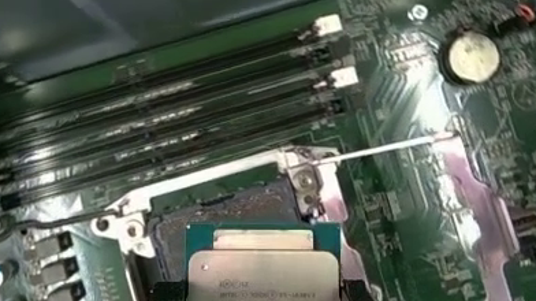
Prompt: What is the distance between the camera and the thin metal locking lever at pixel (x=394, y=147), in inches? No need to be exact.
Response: 9 in

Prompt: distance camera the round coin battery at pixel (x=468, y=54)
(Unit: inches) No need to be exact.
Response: 8 in

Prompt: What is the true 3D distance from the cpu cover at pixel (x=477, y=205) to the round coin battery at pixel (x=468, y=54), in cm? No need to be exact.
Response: 7 cm

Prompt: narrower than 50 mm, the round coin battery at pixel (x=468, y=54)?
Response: Yes

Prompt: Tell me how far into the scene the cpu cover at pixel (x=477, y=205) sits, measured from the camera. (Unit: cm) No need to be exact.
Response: 17 cm

